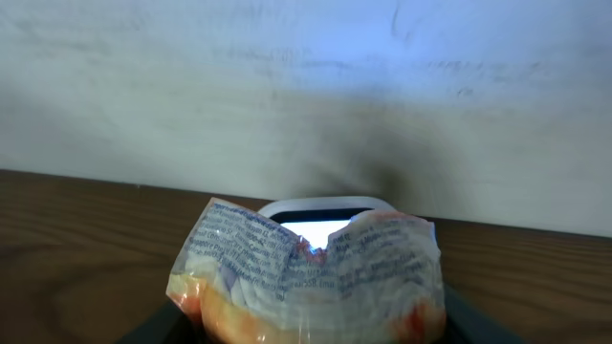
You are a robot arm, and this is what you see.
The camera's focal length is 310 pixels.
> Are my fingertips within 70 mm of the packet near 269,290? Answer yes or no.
Yes.
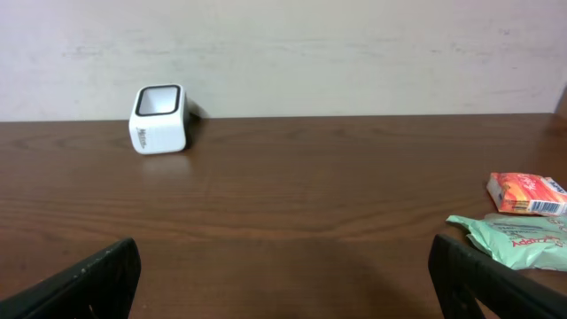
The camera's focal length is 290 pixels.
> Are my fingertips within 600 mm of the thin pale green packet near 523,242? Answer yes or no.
Yes.
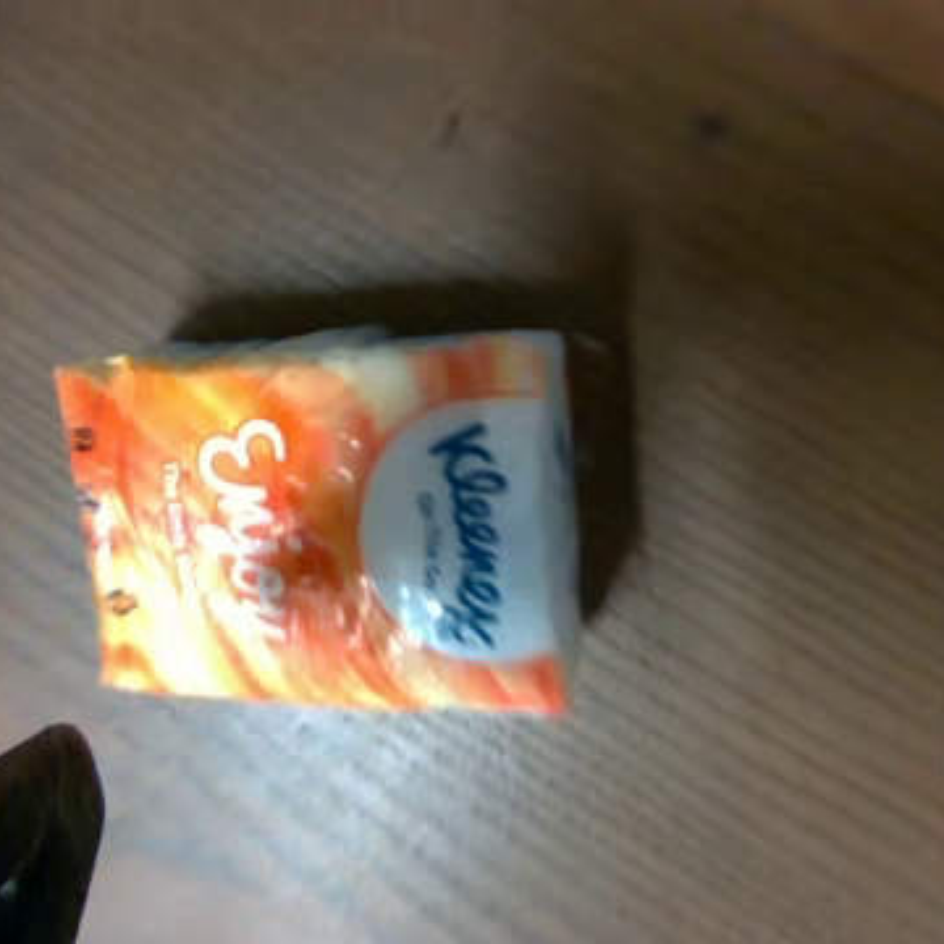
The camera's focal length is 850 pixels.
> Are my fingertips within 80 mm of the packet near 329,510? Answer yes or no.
Yes.
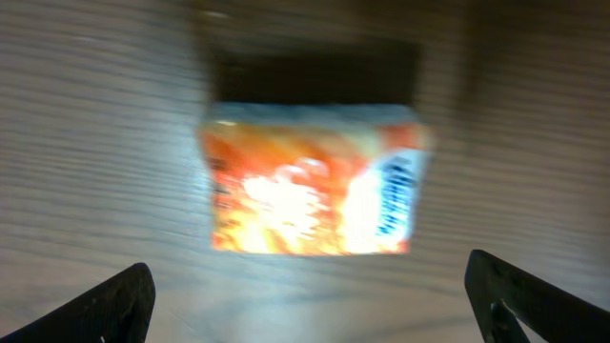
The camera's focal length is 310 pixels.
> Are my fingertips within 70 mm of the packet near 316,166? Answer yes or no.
Yes.
